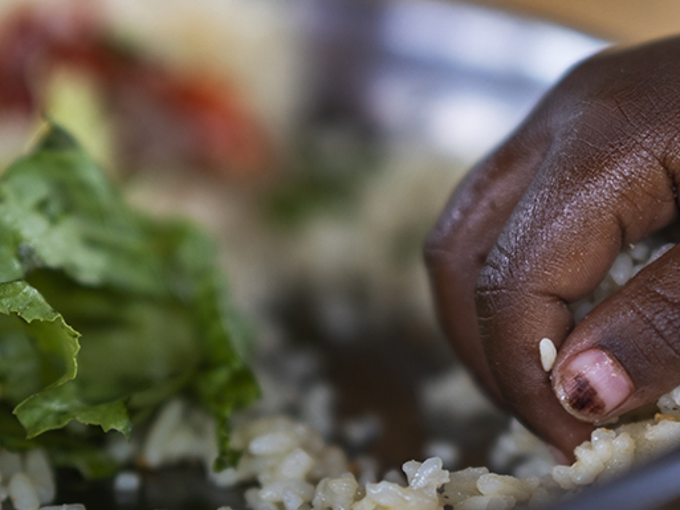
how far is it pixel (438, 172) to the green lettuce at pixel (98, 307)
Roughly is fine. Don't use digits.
one hundred six millimetres
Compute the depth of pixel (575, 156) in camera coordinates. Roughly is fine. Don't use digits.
two hundred twenty-nine millimetres
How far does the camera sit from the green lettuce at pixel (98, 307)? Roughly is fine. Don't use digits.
two hundred sixty millimetres
